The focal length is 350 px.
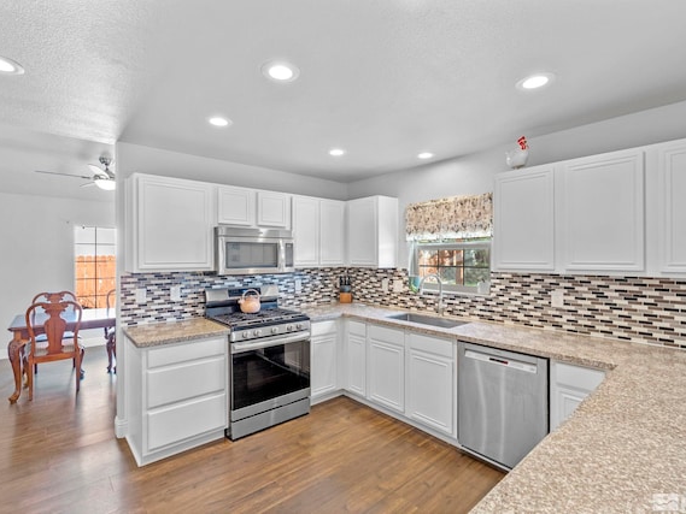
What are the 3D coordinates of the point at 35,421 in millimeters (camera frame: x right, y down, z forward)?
(-2831, 1520, 3233)

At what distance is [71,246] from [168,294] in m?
3.86

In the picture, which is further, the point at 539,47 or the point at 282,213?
the point at 282,213

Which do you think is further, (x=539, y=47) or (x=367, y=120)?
(x=367, y=120)

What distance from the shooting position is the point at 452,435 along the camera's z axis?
9.16 feet

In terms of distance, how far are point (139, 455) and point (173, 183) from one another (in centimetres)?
212

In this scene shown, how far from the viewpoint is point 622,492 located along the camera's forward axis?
849 mm

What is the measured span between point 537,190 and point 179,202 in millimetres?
2861

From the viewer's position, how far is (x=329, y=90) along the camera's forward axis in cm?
212

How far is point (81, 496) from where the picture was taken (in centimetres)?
223

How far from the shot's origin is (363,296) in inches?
176

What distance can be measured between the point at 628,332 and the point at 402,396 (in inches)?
69.8

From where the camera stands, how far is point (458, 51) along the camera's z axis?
1.70m

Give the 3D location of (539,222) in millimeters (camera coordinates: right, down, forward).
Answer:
(1450, -258, 2626)

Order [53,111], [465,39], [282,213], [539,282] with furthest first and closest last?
[282,213], [539,282], [53,111], [465,39]

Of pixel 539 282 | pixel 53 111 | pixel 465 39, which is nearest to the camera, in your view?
pixel 465 39

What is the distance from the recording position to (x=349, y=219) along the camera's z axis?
426 cm

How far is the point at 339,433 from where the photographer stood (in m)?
3.03

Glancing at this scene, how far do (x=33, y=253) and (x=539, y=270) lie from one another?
6.91m

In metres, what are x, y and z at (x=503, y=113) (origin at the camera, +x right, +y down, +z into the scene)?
(1.11, -0.99, 2.46)

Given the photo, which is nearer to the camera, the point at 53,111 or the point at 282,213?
the point at 53,111

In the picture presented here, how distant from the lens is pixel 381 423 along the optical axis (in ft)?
10.6

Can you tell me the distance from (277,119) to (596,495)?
256cm
